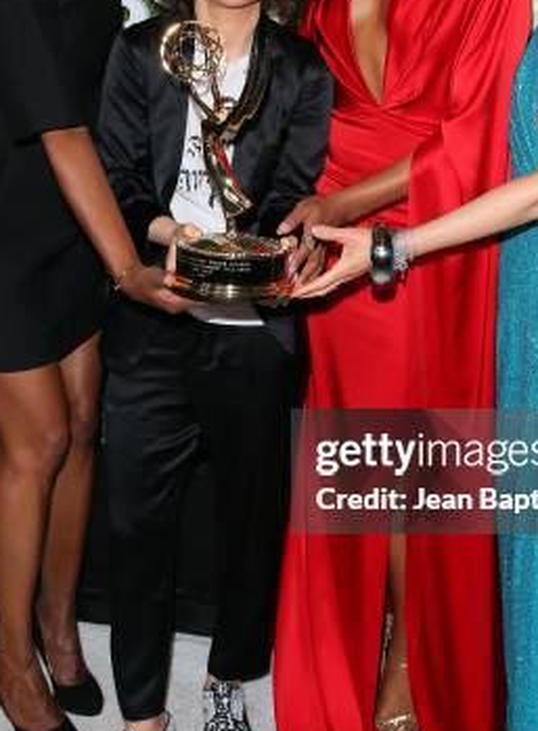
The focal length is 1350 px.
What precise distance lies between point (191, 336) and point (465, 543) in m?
0.70

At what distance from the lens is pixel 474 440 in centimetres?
263

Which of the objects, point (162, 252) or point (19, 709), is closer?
point (162, 252)

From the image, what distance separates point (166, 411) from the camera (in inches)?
99.5

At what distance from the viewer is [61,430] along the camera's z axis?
2.77m

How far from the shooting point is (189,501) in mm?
3270

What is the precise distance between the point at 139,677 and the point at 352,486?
0.56 meters

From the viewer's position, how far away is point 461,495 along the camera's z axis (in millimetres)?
2676

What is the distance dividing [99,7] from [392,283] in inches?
30.8

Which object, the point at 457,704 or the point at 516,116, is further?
the point at 457,704

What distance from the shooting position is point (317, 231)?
7.64ft

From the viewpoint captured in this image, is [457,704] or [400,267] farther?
[457,704]

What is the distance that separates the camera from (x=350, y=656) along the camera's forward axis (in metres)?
2.79

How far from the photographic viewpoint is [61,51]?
250 cm

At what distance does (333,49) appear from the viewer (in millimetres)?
2518

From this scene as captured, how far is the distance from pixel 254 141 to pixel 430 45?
0.36 metres

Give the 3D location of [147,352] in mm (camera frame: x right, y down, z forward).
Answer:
(-220, -24, 2479)

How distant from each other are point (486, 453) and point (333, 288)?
0.49 meters

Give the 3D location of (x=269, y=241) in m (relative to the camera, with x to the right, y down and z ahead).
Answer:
(0.00, -0.21, 2.27)

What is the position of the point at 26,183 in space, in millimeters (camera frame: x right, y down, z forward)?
(-467, -351, 2616)

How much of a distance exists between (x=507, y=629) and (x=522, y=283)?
67 centimetres
